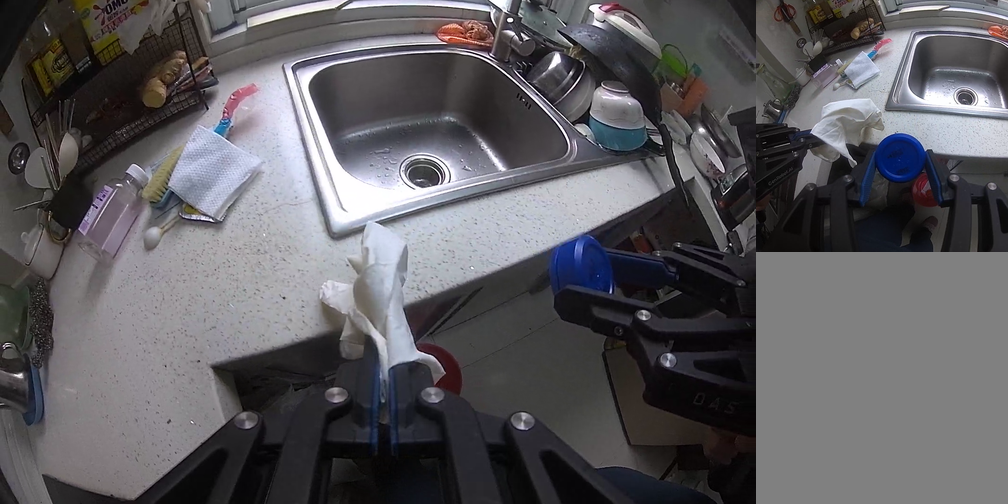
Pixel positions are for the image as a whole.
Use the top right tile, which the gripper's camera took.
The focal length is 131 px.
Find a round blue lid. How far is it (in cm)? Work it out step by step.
Position in the image: (901, 158)
Edges: (880, 141), (919, 174)
Size in pixels = √((919 − 880)² + (174 − 141)²) = 51 px
Actual size ≈ 4.4 cm
Depth = focal length × actual size / size in pixels = 131 × 4.4 / 51 = 11.3 cm
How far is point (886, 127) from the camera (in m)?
0.270
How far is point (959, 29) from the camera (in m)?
0.402
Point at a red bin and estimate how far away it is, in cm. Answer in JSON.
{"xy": [924, 189], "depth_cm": 76.7}
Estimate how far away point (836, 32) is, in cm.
49.0
